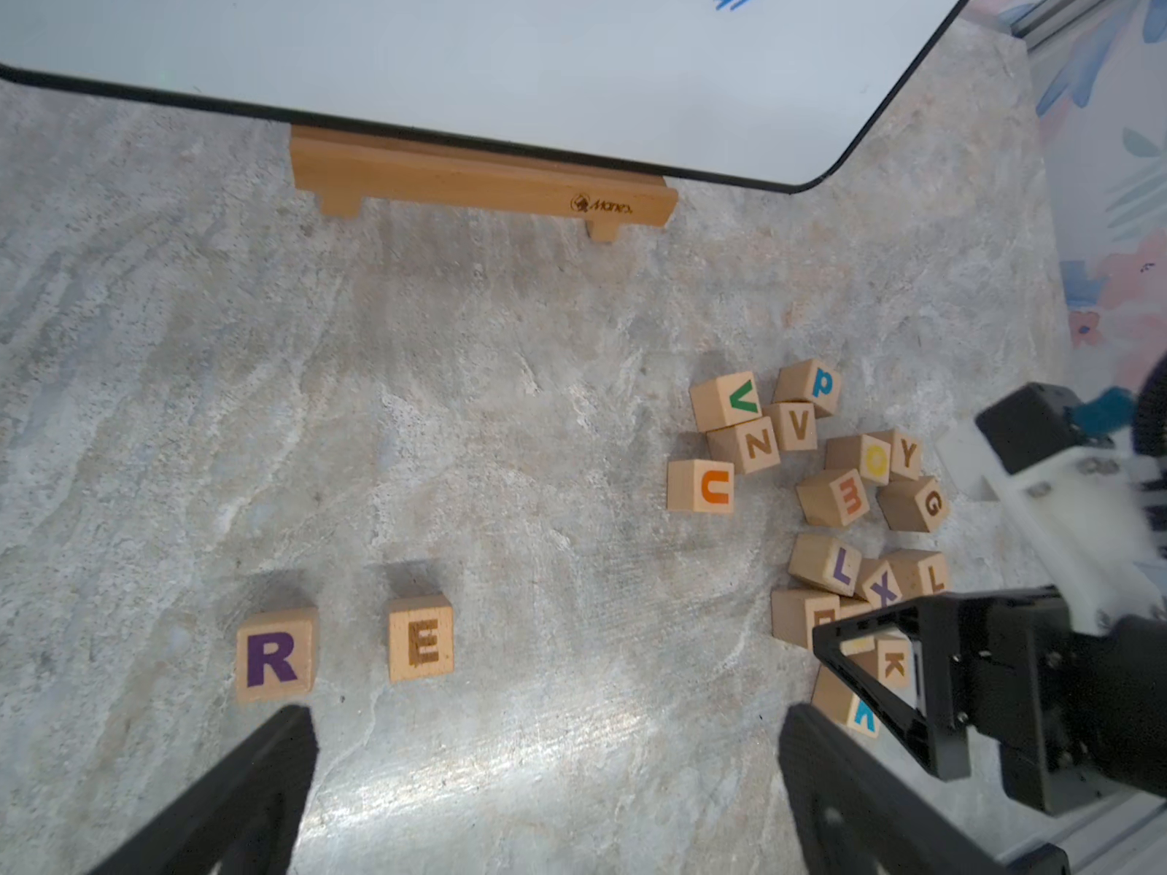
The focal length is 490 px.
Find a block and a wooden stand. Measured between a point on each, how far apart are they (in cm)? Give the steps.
Block: pixel (276, 639), depth ≈ 21.1 cm
Wooden stand: pixel (349, 168), depth ≈ 21.5 cm
Gap across the image ≈ 19.5 cm
Depth gap = 21.5 − 21.1 = 0.4 cm
Total distance = √(gap across the image² + depth gap²) = √(19.5² + 0.4²) = 19.5 cm
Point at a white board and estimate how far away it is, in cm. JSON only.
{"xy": [709, 89], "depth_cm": 24.3}
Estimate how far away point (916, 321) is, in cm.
42.3
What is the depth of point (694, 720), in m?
0.311
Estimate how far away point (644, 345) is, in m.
0.324
